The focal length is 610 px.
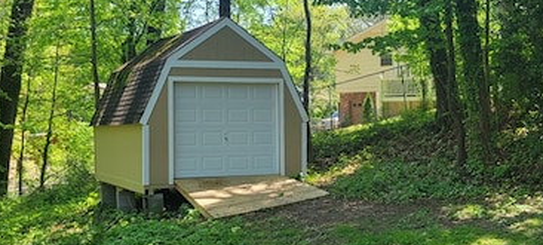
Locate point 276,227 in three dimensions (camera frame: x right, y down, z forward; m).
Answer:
(0.07, 1.29, 7.50)

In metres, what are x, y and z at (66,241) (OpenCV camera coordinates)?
(-2.76, 1.60, 8.46)

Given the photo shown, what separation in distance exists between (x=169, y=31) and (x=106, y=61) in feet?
5.92

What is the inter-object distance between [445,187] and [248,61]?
13.0 feet

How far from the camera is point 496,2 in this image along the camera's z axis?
31.2 ft

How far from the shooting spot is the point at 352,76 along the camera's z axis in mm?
31330

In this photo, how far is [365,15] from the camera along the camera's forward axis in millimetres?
9791

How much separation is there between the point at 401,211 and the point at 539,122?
2799 mm

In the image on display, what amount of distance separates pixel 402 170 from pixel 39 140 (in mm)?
13696

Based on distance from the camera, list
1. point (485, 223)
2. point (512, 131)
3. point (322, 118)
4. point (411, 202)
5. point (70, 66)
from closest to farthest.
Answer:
1. point (485, 223)
2. point (411, 202)
3. point (512, 131)
4. point (70, 66)
5. point (322, 118)

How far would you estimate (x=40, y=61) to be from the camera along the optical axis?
15.3 metres

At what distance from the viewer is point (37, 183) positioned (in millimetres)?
20123

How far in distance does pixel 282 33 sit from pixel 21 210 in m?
9.63

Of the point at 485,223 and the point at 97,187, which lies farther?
the point at 97,187

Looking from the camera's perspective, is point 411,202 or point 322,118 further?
point 322,118

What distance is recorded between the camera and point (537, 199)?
24.4 feet

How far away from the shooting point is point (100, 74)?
16.6 meters

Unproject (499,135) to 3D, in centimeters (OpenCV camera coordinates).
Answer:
(375, 22, 982)

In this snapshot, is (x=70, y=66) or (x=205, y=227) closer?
(x=205, y=227)

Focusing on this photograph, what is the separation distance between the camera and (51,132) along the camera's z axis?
58.2 feet

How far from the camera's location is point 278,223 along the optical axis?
7732mm

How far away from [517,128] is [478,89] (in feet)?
3.43

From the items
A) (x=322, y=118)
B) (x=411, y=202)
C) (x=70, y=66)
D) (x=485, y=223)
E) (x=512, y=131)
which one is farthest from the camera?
(x=322, y=118)
